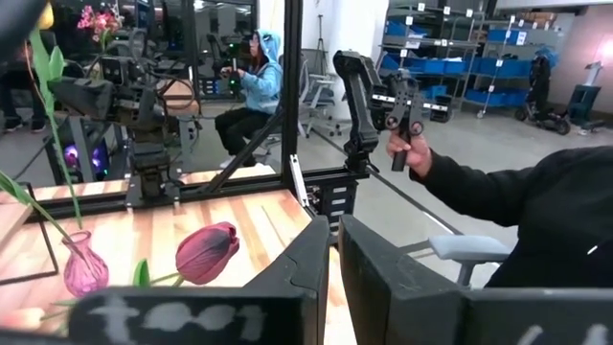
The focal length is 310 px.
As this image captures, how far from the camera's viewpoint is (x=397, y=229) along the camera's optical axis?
7.557 feet

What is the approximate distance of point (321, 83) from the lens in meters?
4.132

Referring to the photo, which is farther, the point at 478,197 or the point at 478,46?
the point at 478,46

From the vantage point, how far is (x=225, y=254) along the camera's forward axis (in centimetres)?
20.6

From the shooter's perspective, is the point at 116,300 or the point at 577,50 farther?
the point at 577,50

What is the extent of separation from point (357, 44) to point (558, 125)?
125.33 inches

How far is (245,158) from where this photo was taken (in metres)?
0.836

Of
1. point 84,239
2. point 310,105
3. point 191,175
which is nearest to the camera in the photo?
point 84,239

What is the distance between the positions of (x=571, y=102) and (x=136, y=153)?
5729 millimetres

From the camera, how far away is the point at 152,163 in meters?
0.725

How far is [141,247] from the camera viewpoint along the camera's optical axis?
25.02 inches

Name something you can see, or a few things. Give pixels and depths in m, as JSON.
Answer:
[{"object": "person", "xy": [498, 201], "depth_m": 0.660}, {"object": "maroon tulip", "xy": [206, 251], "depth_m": 0.204}]

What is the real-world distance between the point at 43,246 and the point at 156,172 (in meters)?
0.261

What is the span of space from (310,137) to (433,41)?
2.491m

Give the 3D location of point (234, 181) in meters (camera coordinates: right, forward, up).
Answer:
(-0.215, 0.900, -0.018)

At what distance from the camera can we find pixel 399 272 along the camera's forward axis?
0.214 ft

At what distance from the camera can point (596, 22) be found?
425.5cm

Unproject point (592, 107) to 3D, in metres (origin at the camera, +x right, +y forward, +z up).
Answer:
(4.061, 4.386, 0.966)
